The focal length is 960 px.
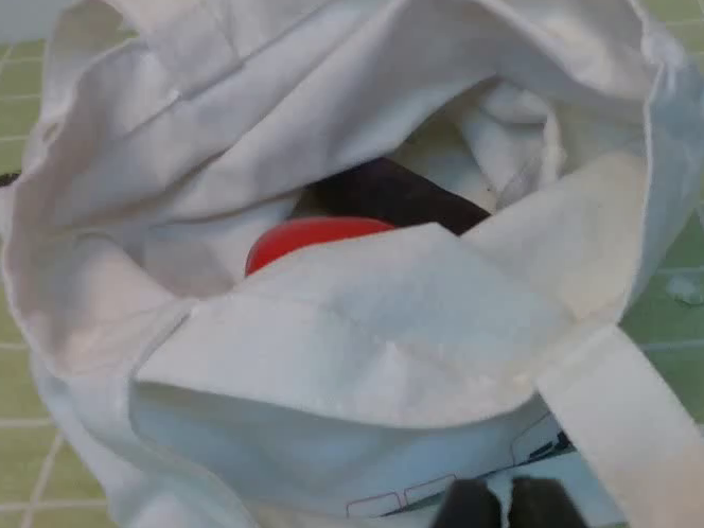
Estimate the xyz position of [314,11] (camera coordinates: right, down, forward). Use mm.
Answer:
(-12, -87, 342)

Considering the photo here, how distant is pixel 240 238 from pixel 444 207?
75 millimetres

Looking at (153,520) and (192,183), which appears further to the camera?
(192,183)

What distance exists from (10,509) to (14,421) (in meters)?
0.04

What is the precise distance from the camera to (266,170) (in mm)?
348

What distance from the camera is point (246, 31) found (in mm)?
340

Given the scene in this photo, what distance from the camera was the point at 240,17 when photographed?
13.33 inches

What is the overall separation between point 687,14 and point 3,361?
1.165 feet

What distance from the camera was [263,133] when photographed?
34.5 centimetres

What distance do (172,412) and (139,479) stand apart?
3.6cm

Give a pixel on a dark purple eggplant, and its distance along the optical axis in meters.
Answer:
[400, 197], 0.346 meters

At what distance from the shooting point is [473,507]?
4.01 inches

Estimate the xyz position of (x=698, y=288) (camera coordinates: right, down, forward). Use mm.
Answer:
(124, 9, 333)

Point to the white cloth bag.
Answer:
(352, 333)

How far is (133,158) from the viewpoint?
0.34 meters

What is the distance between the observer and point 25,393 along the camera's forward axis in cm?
34.8

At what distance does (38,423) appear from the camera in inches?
13.22

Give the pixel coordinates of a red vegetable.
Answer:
(310,236)
